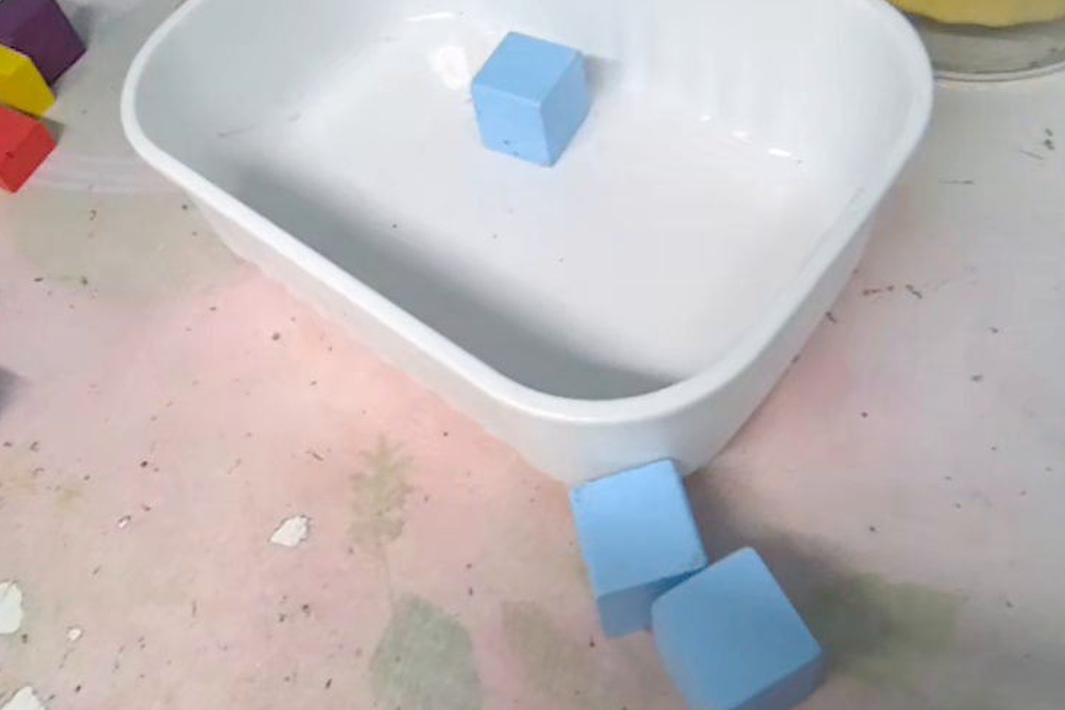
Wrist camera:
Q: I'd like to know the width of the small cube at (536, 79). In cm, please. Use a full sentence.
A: The physical width of the small cube at (536, 79) comes out to 4.3 centimetres.
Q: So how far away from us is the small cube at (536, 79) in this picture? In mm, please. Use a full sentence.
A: In this image, the depth of the small cube at (536, 79) is roughly 353 millimetres.
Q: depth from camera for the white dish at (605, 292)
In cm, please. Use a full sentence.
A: From where the picture was taken, the white dish at (605, 292) is about 33.5 centimetres away.
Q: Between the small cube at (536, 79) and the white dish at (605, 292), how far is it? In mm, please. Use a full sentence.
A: The real-world distance between the white dish at (605, 292) and the small cube at (536, 79) is approximately 77 millimetres.
